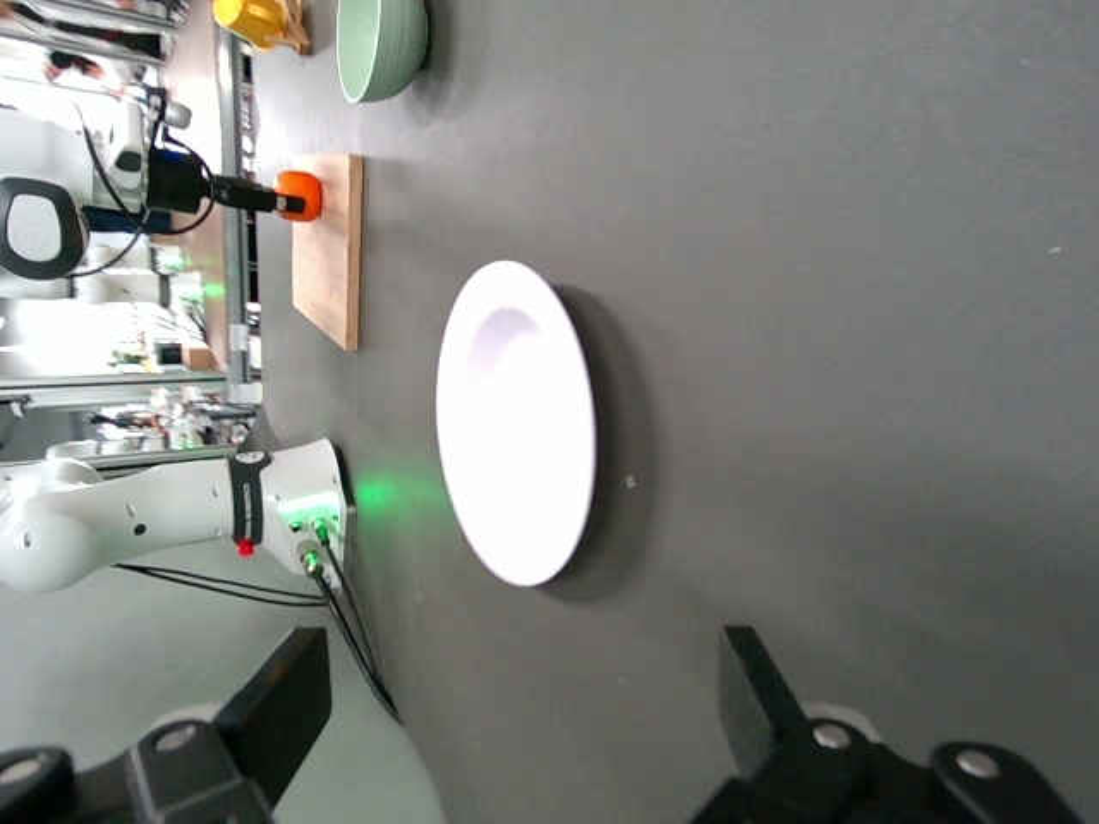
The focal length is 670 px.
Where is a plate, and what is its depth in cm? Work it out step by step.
Position in the image: (512, 390)
Edge pixels: (516, 263), (516, 584)
Size in the image = 584 − 263 = 321 px
Real size ≈ 21.2 cm
Distance from the camera = focal length × real size / size in the image = 670 × 21.2 / 321 = 44.2 cm
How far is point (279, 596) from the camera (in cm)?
102.5
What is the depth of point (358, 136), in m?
0.780
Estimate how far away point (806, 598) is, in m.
0.294
